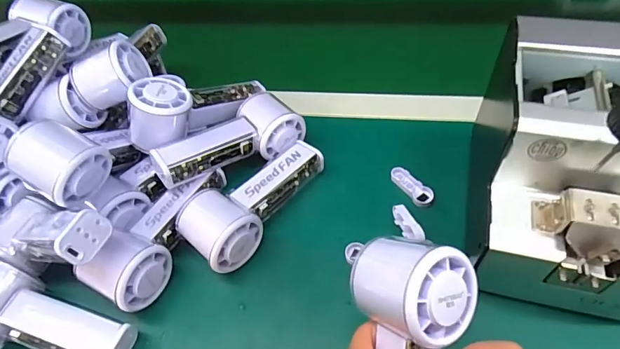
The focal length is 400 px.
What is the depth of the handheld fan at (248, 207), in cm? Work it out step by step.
Endpoints: (306, 142), (197, 251)
Physical span ≈ 14.6 cm
Apparent span = √((306 − 197)² + (251 − 142)²) = 154 px
Distance = focal length × physical span / apparent span = 400 × 14.6 / 154 = 37.9 cm
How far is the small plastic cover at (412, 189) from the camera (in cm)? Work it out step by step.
Endpoints: (391, 169), (431, 203)
Physical span ≈ 5.3 cm
Apparent span = √((431 − 391)² + (203 − 169)²) = 52 px
Distance = focal length × physical span / apparent span = 400 × 5.3 / 52 = 40.8 cm
